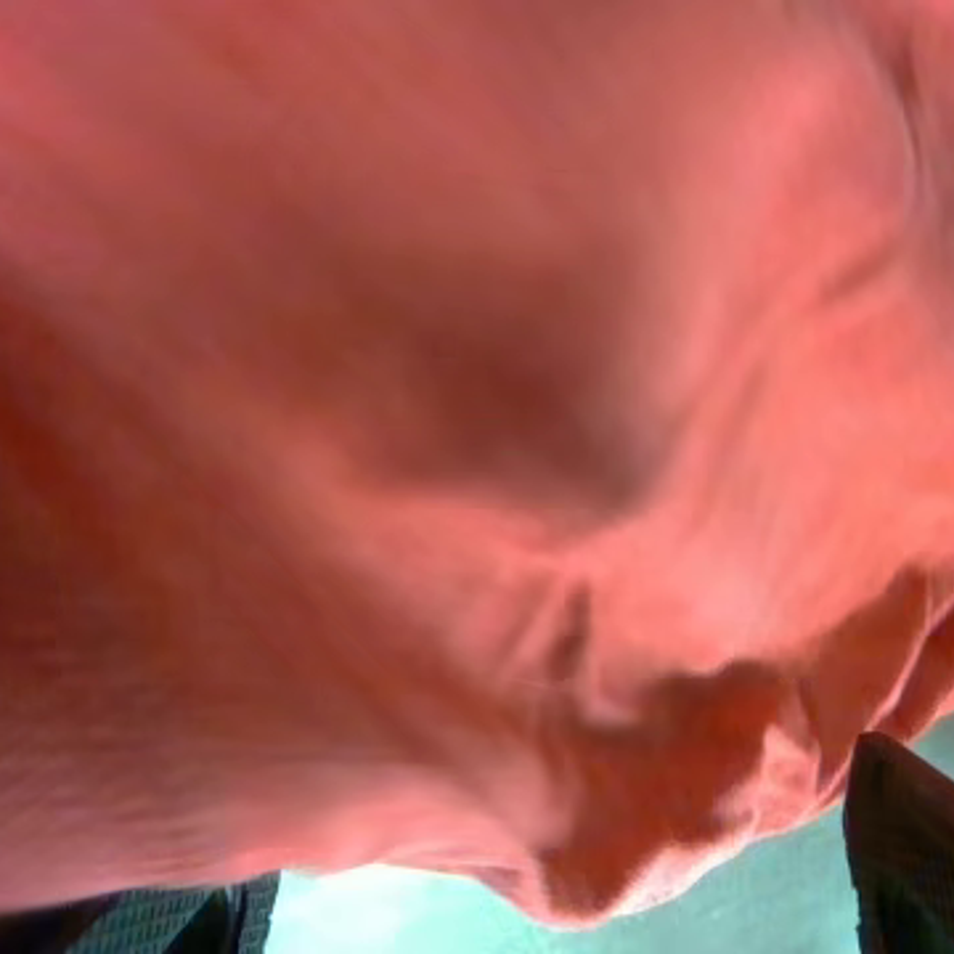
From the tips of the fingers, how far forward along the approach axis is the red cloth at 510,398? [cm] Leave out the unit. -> 2.6
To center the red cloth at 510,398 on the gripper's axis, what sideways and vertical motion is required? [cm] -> left 0.6; up 3.6
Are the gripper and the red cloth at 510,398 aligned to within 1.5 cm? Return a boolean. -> False
